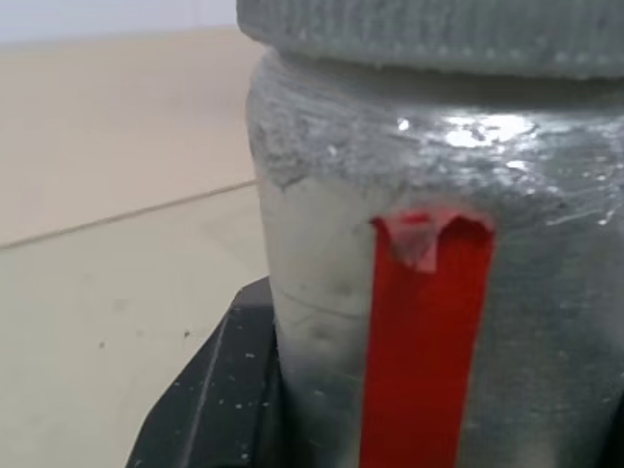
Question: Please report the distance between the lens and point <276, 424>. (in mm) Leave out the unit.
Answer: 66

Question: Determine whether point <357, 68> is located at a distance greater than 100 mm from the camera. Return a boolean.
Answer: false

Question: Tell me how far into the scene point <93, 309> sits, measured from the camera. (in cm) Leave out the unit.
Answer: 19.8

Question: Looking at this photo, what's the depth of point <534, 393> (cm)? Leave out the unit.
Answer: 5.7

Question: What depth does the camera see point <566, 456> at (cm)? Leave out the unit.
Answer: 6.2

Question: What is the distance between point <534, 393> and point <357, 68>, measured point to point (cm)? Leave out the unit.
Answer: 3.5

